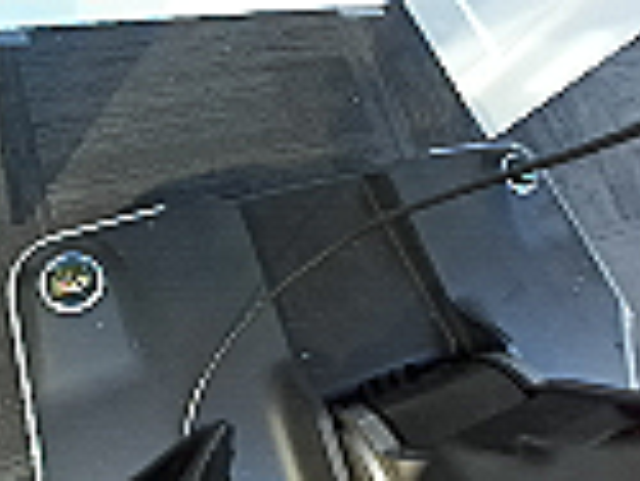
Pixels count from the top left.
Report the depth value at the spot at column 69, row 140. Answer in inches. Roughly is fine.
approx. 27 inches
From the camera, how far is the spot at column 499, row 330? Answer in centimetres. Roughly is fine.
approx. 48 centimetres
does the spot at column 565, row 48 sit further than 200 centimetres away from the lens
no
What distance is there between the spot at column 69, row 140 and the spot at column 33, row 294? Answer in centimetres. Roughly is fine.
approx. 39 centimetres
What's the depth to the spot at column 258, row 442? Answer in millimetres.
approx. 388 millimetres
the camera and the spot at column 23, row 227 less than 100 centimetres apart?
yes
